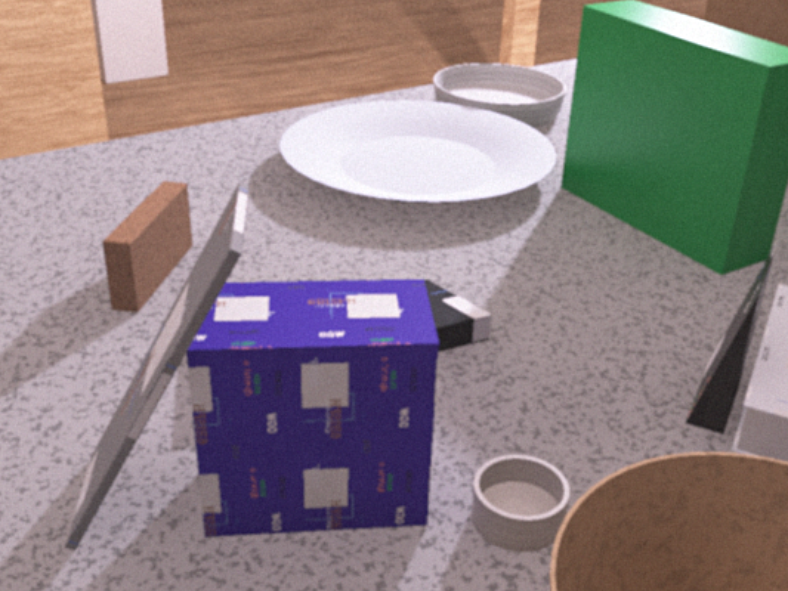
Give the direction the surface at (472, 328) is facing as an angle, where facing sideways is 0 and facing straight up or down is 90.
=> 1 degree
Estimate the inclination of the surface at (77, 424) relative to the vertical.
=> 90 degrees
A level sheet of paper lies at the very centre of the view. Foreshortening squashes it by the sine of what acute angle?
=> 30 degrees
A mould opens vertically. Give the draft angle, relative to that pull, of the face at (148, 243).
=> 0 degrees
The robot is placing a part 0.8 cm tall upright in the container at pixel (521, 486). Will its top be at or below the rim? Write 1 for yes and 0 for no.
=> 1
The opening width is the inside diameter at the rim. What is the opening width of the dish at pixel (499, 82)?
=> 12.0 cm
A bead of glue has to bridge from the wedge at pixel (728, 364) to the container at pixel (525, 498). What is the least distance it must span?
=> 9.6 cm
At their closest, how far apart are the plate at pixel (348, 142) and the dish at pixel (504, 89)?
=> 0.5 cm
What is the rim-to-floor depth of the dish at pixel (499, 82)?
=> 1.9 cm
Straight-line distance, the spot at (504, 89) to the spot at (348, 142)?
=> 21.7 cm
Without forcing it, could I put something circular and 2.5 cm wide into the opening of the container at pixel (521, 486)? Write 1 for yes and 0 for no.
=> 1
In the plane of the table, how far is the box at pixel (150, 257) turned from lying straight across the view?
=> 80 degrees
